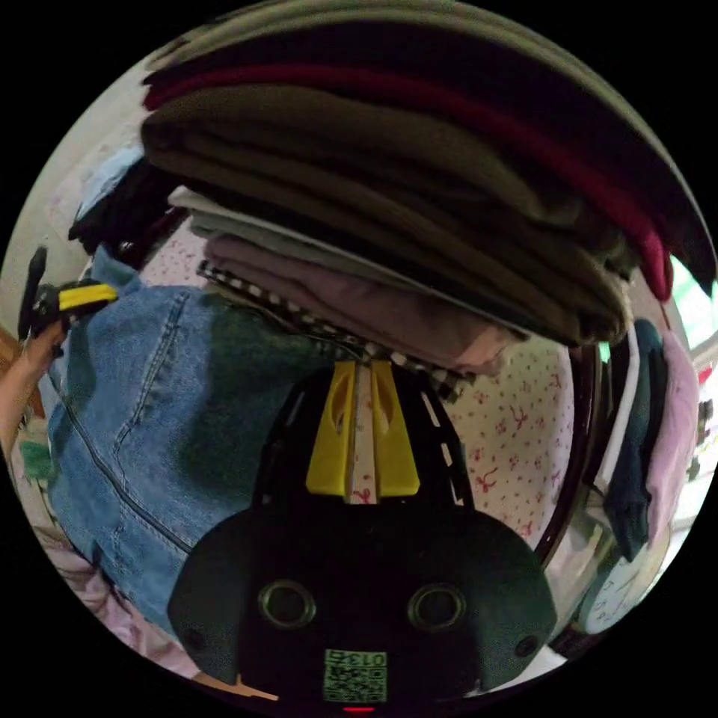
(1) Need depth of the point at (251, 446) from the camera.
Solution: 7 in
